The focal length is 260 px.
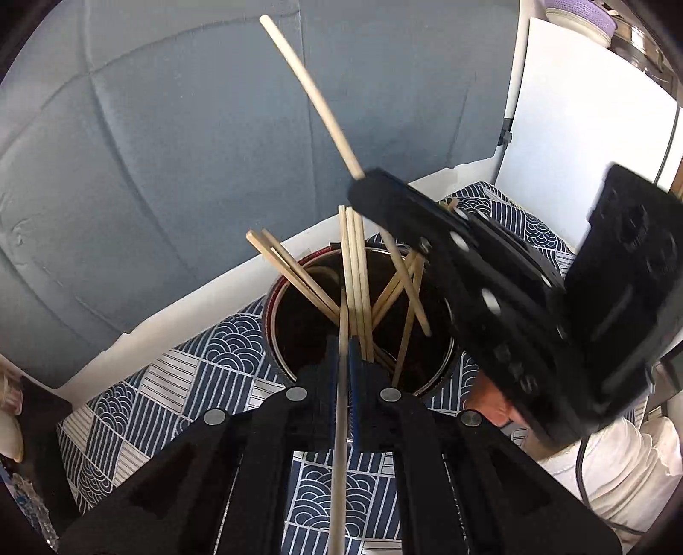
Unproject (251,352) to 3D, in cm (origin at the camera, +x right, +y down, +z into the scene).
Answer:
(-10.2, 8.6, 28.1)

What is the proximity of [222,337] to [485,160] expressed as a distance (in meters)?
0.743

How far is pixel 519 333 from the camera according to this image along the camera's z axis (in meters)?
0.067

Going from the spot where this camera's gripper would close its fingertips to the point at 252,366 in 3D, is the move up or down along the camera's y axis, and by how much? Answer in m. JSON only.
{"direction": "down", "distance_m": 0.064}

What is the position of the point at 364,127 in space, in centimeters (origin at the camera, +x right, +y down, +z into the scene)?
(3.3, -20.6, 31.7)

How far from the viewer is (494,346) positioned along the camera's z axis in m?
0.069

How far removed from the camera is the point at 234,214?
295 mm

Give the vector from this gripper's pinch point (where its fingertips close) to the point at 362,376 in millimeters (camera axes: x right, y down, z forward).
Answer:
(8, 1, -40)

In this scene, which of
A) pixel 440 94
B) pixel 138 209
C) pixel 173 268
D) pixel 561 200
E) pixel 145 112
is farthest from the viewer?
pixel 561 200

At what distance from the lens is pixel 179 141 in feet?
0.631

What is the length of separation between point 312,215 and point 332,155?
0.095 metres

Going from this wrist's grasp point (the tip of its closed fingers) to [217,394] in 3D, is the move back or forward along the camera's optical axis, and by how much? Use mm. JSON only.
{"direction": "forward", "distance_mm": 119}

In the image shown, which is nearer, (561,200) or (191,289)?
(191,289)

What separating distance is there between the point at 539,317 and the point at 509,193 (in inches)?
32.22

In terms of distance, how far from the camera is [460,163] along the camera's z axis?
0.532 metres

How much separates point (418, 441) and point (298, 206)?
13.12 inches

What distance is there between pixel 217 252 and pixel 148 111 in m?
0.201

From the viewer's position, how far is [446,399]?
246mm

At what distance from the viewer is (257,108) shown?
0.219m

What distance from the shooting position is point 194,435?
57 mm

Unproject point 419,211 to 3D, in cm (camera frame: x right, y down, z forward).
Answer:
(3.1, -2.6, 9.8)

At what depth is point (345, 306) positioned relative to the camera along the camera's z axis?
150mm

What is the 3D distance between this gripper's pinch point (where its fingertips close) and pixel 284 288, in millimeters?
45

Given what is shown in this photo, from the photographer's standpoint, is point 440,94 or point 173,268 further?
point 440,94

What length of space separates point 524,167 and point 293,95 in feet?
2.342

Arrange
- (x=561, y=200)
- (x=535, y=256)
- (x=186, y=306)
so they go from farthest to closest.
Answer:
(x=561, y=200), (x=186, y=306), (x=535, y=256)

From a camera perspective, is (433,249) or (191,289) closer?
(433,249)
